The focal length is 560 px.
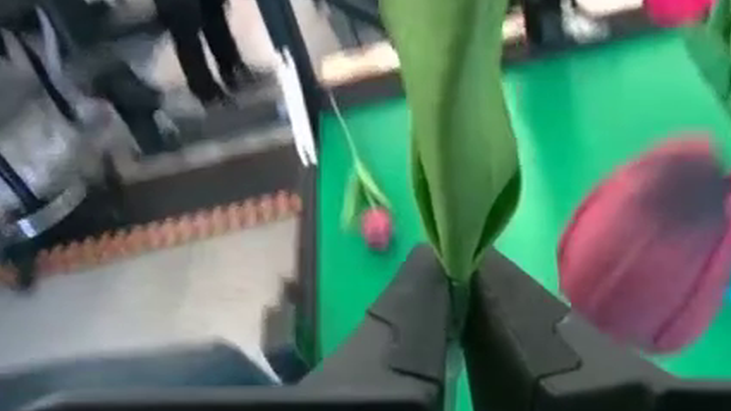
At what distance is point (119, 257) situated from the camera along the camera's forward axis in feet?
7.177

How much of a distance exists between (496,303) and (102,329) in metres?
2.054

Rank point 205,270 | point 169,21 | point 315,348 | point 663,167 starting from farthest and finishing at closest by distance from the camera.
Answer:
point 169,21
point 205,270
point 315,348
point 663,167

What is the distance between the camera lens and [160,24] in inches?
95.79

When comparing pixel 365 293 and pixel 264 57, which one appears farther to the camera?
pixel 264 57

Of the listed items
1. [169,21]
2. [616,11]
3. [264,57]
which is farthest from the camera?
[264,57]

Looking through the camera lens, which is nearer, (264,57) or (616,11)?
(616,11)

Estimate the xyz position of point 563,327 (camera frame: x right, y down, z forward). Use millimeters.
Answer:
(24, 15, 67)

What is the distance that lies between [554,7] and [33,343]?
6.406ft

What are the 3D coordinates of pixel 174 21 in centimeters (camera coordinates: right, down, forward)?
(-83.8, -81.4, 246.3)

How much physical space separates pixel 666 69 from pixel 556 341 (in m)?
0.765

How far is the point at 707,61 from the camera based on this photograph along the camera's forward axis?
26.9 cm

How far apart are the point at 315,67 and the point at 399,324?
77.2 centimetres

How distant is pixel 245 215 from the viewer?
2156 mm

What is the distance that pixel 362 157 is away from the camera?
0.722m

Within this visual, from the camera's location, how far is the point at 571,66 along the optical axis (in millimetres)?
767

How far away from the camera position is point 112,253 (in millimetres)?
2217

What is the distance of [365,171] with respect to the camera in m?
0.689

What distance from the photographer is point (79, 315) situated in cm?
198.3

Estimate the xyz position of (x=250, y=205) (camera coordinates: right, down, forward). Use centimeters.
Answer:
(-44.3, -0.3, 220.7)

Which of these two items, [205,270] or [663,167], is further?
[205,270]

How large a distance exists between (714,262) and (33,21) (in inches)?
111.02

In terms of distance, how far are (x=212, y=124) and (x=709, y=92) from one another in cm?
70.7
